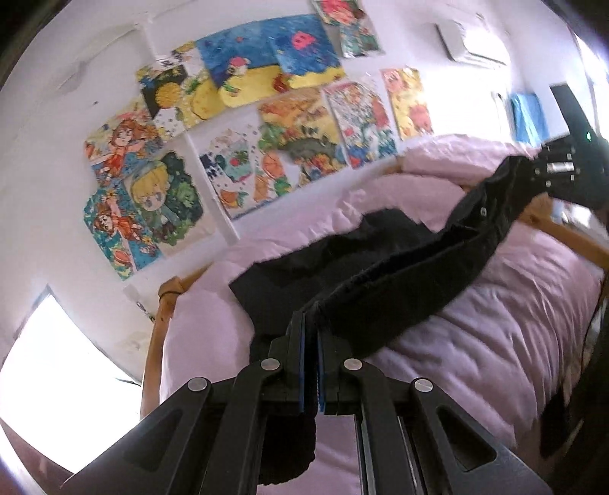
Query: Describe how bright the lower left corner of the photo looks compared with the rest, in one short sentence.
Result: A bright white area there is overexposed, much brighter than the rest of the room.
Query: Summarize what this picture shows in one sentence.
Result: A tilted wide-angle view of a bedroom shows a black garment held above a bed with pinkish bedding, with colorful children's-style pictures on the wall and dark gripper parts in the foreground.
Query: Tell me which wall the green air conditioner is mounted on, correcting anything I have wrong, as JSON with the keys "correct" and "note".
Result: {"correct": false, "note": "The air conditioner is white, not green, and it is mounted high on the white wall past the colorful pictures."}
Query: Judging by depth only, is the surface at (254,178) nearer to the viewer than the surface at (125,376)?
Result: yep
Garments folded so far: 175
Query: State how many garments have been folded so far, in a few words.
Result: 175 garments
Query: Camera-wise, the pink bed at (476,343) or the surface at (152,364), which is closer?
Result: It looks like the pink bed at (476,343) is nearer.
